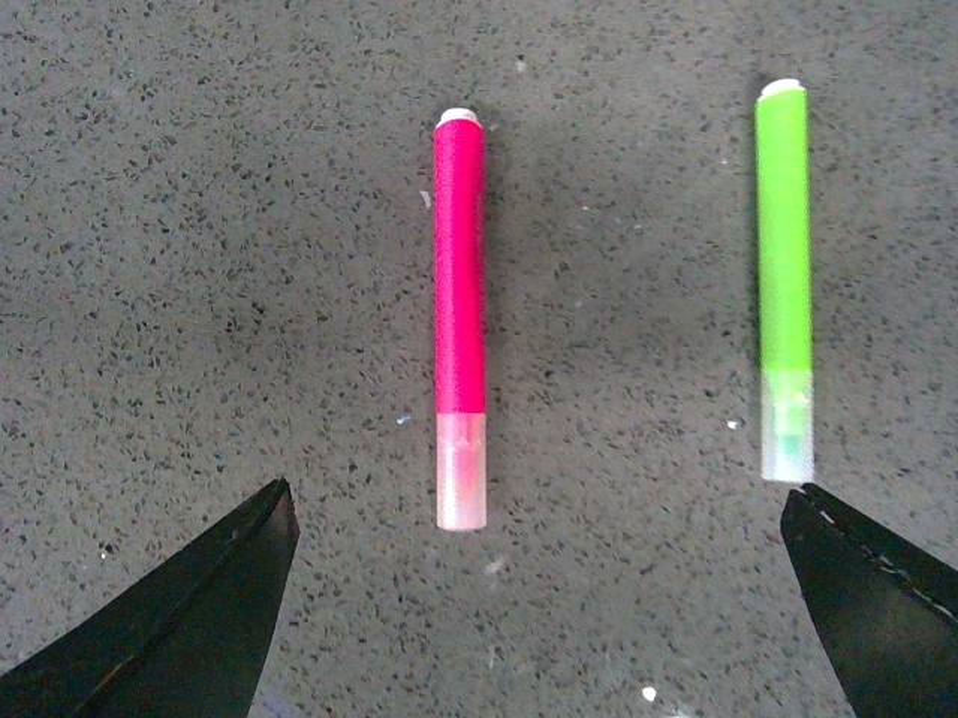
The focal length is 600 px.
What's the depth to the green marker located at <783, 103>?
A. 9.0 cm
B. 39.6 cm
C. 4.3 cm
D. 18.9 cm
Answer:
D
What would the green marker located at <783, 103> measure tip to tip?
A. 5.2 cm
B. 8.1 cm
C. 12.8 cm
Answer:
C
